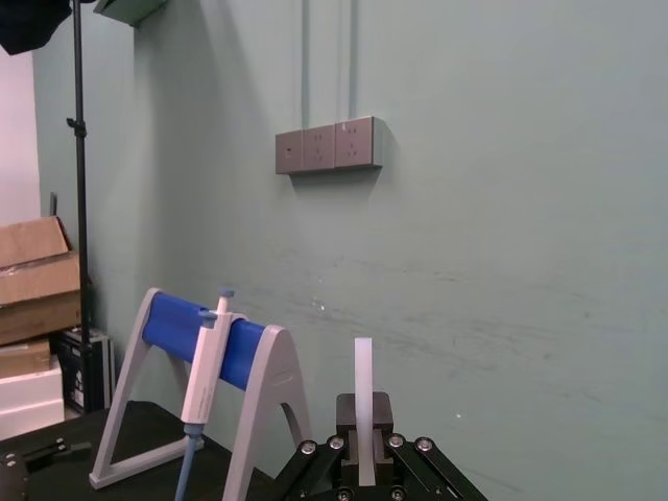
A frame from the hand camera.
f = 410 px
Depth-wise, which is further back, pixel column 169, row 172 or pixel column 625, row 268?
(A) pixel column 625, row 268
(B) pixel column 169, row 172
B
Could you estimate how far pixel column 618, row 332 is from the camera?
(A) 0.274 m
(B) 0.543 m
B
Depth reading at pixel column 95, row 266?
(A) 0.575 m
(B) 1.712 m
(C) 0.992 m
B
